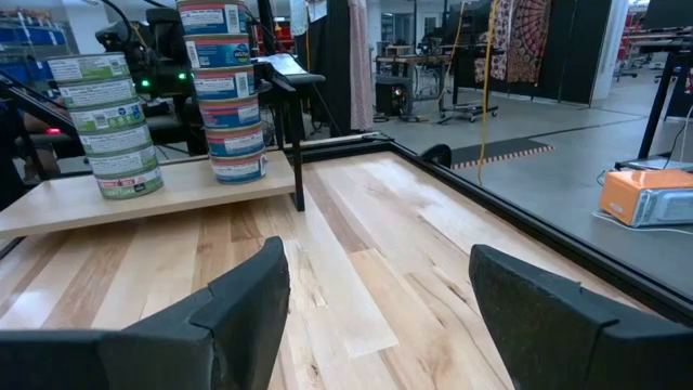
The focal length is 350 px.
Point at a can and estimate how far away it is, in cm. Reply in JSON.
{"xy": [220, 50], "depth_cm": 45.0}
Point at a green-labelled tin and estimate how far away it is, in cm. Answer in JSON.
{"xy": [109, 118], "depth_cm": 45.4}
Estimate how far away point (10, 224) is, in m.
0.434
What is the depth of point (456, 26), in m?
4.900
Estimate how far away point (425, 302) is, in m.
0.335
